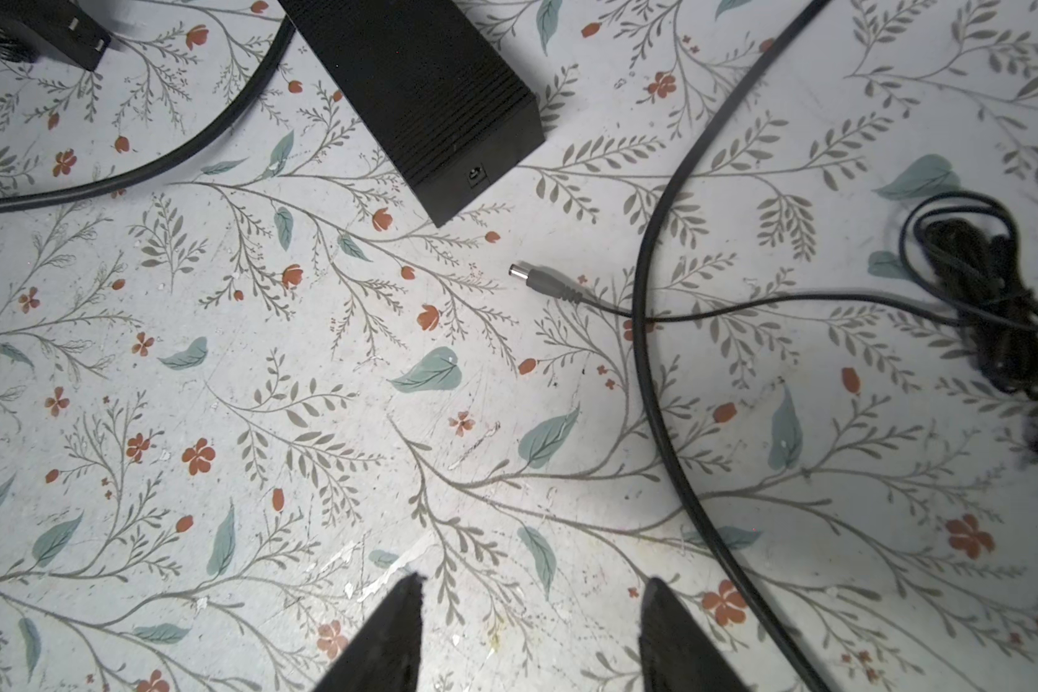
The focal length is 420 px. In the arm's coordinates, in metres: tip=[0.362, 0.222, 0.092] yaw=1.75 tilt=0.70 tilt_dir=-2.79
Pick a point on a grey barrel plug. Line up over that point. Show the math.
Grey barrel plug: at (538, 277)
Going straight down, the gripper lands at: (555, 538)
Gap right in the picture ≈ -0.005 m
Gap up in the picture ≈ 0.103 m
Picture right, in the arm's axes = (cos(yaw), sin(yaw)) = (cos(1.75), sin(1.75)) = (-0.178, 0.984)
Picture up, in the arm's axes = (-sin(yaw), cos(yaw)) = (-0.984, -0.178)
Move = gap right × picture right + gap up × picture up = -0.005 × (-0.178, 0.984) + 0.103 × (-0.984, -0.178) = (-0.100, -0.023) m
New position = tip + move = (0.362, 0.222) + (-0.100, -0.023) = (0.262, 0.199) m
Length of the move = √((-0.100)² + (-0.023)²) = 0.103 m
Lined up already (within 0.02 m)? 0.103 ≥ 0.02, so no
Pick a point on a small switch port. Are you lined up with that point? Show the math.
Small switch port: at (476, 174)
Going straight down, the gripper lands at: (555, 538)
Gap right in the picture ≈ -0.033 m
Gap up in the picture ≈ 0.151 m
Picture right, in the arm's axes = (cos(yaw), sin(yaw)) = (cos(1.75), sin(1.75)) = (-0.178, 0.984)
Picture up, in the arm's axes = (-sin(yaw), cos(yaw)) = (-0.984, -0.178)
Move = gap right × picture right + gap up × picture up = -0.033 × (-0.178, 0.984) + 0.151 × (-0.984, -0.178) = (-0.143, -0.059) m
New position = tip + move = (0.362, 0.222) + (-0.143, -0.059) = (0.219, 0.163) m
Length of the move = √((-0.143)² + (-0.059)²) = 0.155 m
Lined up (within 0.02 m)? 0.155 ≥ 0.02, so no
